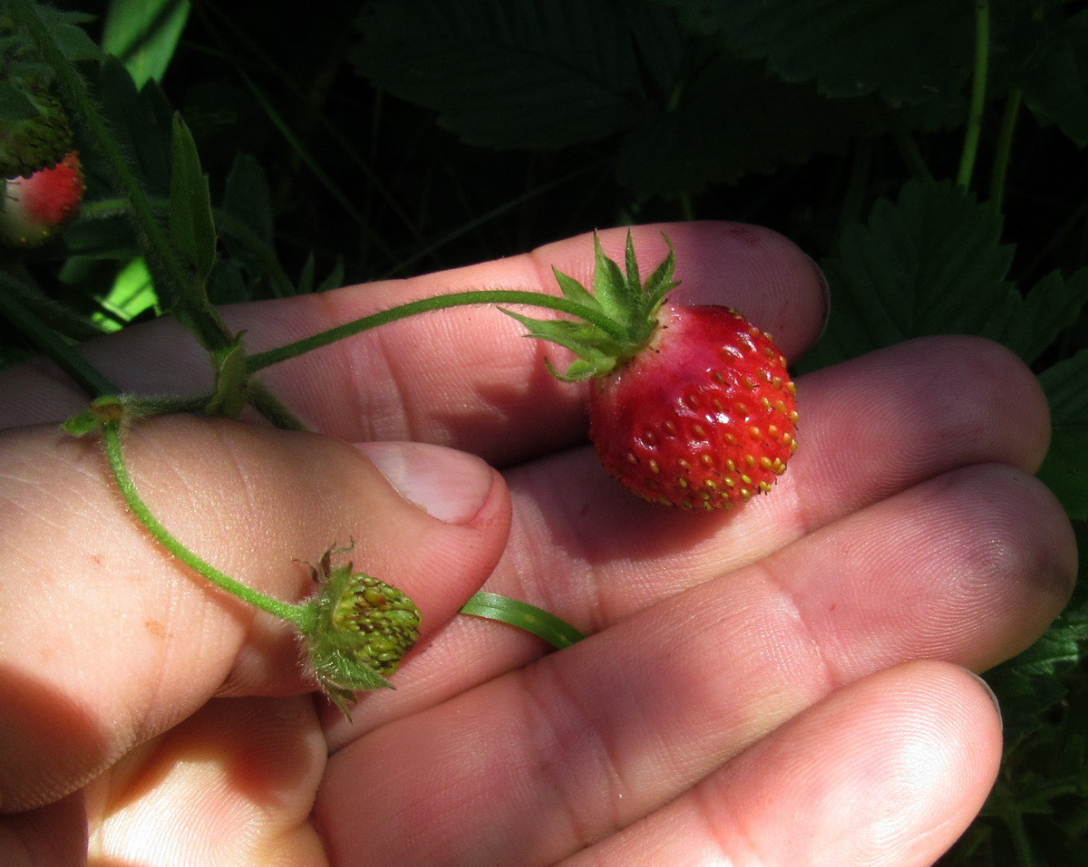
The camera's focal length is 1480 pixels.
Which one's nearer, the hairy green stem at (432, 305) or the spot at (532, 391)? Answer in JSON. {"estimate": "hairy green stem at (432, 305)"}
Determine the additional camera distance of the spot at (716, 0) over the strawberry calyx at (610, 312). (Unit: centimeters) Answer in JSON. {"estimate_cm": 2.1}
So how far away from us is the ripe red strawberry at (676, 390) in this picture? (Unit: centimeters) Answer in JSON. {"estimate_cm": 13.2}
